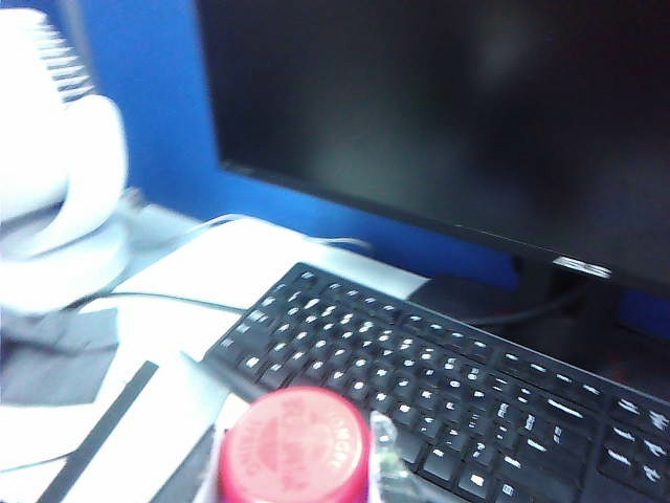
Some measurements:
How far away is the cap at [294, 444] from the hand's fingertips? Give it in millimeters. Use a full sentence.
The gap from the gripper tips to the cap at [294, 444] is around 10 millimeters.
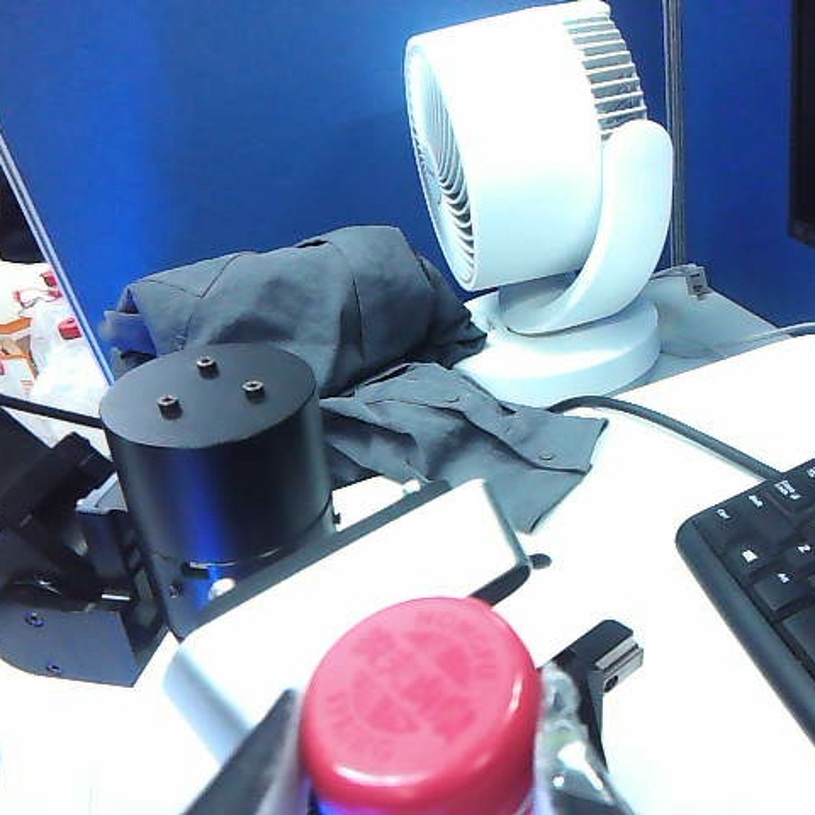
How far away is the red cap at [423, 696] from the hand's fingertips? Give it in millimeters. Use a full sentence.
The gap from the gripper tips to the red cap at [423, 696] is around 6 millimeters.
